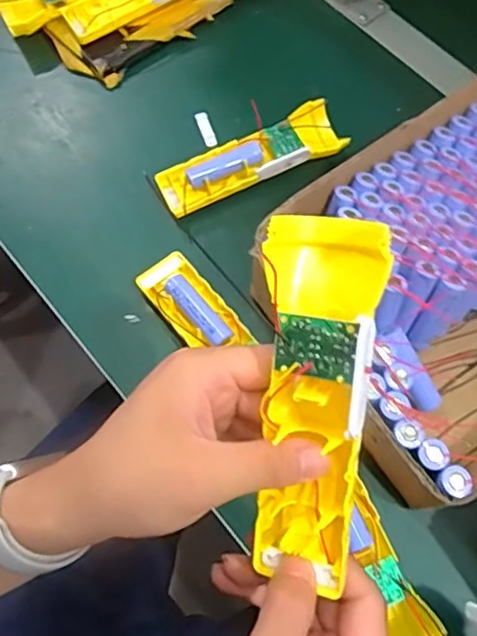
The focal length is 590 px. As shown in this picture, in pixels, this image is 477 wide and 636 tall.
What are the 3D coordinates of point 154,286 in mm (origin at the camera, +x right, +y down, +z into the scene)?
(-66, -25, 463)

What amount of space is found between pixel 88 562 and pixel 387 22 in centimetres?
59.8

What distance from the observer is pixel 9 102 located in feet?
1.801

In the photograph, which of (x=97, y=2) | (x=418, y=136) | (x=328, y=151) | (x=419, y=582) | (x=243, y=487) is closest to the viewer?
(x=243, y=487)

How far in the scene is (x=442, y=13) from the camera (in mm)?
910

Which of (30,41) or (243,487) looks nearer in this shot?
(243,487)

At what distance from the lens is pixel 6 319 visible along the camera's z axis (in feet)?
4.164

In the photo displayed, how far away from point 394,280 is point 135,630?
36.9 cm

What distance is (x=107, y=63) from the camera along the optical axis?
21.65 inches

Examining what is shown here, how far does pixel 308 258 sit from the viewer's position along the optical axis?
9.99 inches

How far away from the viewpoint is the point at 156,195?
0.508 metres

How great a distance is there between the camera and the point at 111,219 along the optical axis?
503 mm

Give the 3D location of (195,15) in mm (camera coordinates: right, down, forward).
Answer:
(-43, -301, 576)

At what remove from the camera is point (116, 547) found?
0.550 meters

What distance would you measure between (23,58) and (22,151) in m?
0.108

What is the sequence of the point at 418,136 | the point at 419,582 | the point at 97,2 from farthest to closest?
1. the point at 97,2
2. the point at 418,136
3. the point at 419,582

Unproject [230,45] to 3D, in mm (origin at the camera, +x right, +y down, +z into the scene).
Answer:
(-8, -266, 566)

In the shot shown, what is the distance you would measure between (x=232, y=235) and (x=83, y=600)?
34.6cm

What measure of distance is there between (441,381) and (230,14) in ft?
1.367

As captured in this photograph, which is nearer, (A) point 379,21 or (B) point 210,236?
(B) point 210,236

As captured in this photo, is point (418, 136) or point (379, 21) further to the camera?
point (379, 21)

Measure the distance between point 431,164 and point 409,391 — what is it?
0.590 ft

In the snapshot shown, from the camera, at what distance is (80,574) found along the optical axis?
1.769 feet
